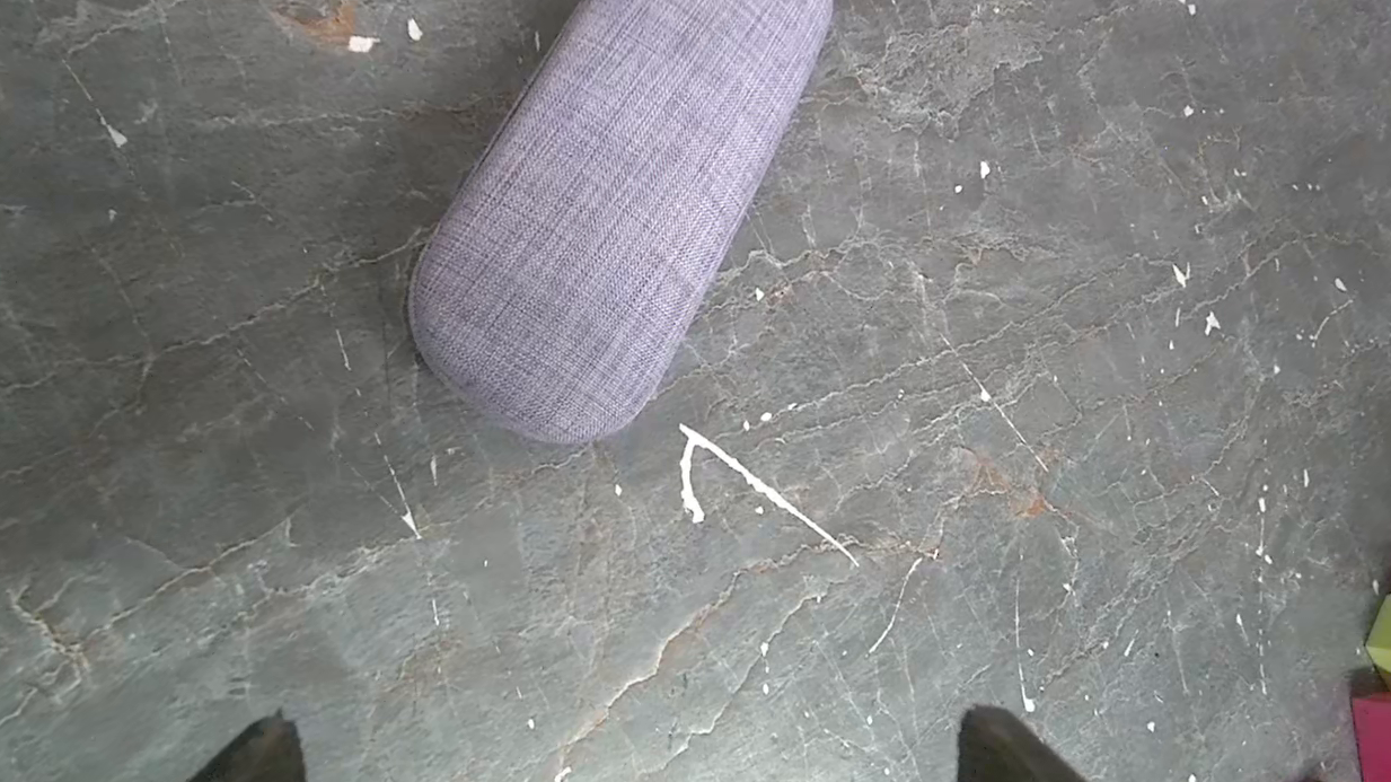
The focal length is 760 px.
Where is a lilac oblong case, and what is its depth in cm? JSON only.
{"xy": [583, 237], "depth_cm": 16.6}
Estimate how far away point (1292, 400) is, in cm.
33.3
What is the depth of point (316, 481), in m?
0.171
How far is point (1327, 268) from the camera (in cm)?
36.2
